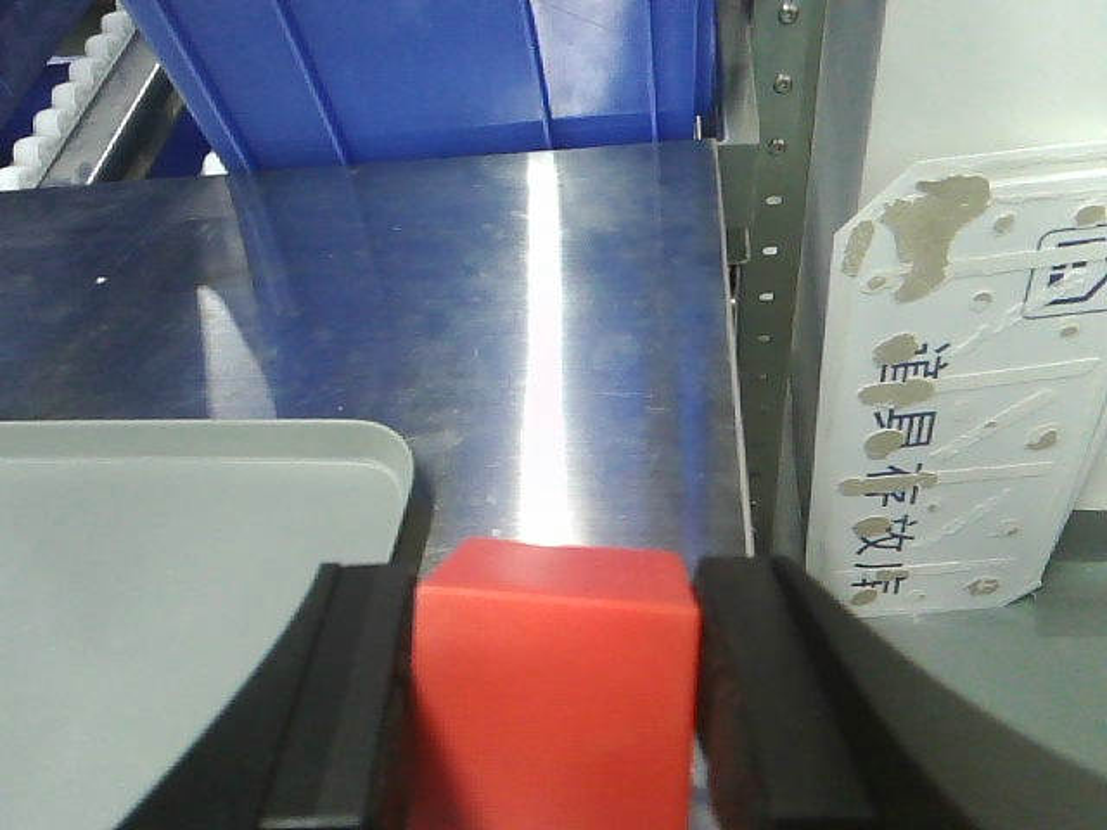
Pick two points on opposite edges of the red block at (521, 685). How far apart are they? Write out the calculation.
Real size ≈ 3.2 cm
Endpoints: (414, 684), (693, 689)
Size in the image = √((693 - 414)² + (689 - 684)²) = 279 px
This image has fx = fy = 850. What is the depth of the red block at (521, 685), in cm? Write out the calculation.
Depth = focal length × real size / size in the image = 850 × 3.2 / 279 = 9.7 cm
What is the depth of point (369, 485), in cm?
34.7
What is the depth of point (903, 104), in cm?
67.6
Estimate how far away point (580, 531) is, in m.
0.320
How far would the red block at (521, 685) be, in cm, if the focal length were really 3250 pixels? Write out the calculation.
Depth = focal length × real size / size in the image = 3250 × 3.2 / 279 = 37.3 cm
